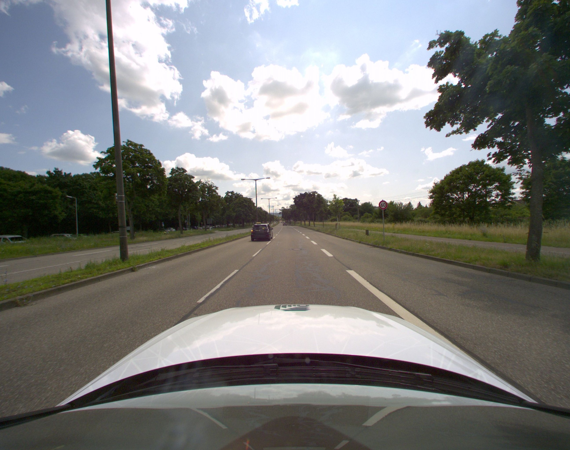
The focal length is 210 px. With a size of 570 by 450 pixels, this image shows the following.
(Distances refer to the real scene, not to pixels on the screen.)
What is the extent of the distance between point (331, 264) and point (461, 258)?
198 inches

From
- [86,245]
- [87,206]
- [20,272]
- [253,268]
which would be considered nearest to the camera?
[253,268]

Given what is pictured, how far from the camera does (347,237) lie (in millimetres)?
20381

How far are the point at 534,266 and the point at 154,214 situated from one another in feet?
251

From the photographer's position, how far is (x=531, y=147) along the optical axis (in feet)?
22.2

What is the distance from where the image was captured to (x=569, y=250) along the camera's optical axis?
883 cm

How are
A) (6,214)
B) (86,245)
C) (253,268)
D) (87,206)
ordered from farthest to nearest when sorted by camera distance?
(87,206), (6,214), (86,245), (253,268)

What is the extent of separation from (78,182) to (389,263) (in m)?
58.6

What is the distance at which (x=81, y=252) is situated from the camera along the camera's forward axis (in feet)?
55.3

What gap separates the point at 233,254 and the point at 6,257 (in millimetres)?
15206

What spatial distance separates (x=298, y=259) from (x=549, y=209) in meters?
39.2

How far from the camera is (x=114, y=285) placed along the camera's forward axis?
5.56m

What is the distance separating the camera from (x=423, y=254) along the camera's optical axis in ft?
32.0

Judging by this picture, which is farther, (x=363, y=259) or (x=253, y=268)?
(x=363, y=259)

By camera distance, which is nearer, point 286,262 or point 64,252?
point 286,262

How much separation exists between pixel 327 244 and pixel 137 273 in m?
11.6

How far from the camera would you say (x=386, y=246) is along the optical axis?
508 inches

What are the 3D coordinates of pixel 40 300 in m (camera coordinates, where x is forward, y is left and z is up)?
(4.45, 5.18, -1.59)

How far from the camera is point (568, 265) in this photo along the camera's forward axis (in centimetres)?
605

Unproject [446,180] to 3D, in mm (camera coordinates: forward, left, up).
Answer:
(35279, -26129, 6996)

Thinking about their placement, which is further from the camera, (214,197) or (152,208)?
(152,208)

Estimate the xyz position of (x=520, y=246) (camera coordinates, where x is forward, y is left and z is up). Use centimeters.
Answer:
(1026, -1114, -110)

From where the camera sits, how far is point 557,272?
5.66 meters
